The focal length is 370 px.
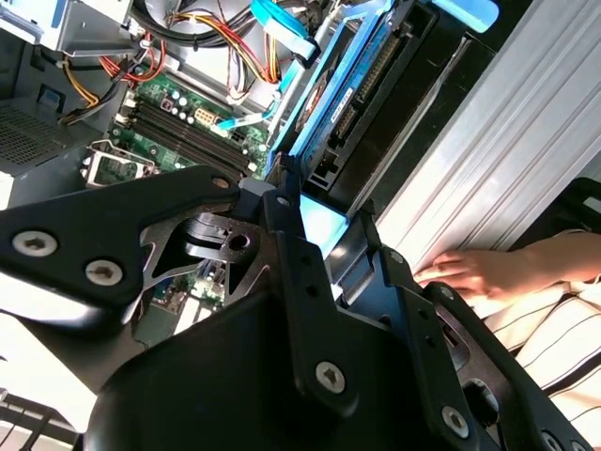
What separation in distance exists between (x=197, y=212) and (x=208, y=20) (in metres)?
0.286

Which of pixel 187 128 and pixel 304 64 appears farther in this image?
pixel 187 128

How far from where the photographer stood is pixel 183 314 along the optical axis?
47.1cm

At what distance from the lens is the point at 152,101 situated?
15.45 inches

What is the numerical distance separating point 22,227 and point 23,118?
382 millimetres

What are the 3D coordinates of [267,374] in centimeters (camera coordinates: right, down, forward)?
(-0.6, 2.7, 6.7)

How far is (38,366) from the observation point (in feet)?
0.200

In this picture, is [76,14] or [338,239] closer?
[338,239]

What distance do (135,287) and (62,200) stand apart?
0.026 meters

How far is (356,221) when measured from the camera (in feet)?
0.493

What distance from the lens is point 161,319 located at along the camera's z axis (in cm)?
44.3

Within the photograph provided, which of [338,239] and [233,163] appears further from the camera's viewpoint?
[233,163]

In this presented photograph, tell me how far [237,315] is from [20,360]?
3.7 centimetres

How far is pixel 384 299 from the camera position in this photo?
10.8cm

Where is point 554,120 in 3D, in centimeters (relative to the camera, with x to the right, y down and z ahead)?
(29.5, -11.9, 42.5)

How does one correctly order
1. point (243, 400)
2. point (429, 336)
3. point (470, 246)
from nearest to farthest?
point (243, 400) → point (429, 336) → point (470, 246)

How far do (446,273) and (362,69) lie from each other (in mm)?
399

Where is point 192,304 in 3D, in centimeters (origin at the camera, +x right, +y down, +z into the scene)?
(-14.3, 10.8, 49.5)

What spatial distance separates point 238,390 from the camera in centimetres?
6.1

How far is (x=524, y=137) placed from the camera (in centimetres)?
43.3

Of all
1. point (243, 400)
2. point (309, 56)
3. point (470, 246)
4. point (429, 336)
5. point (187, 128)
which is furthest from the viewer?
point (470, 246)

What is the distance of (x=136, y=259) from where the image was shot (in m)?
0.072

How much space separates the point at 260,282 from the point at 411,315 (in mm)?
39
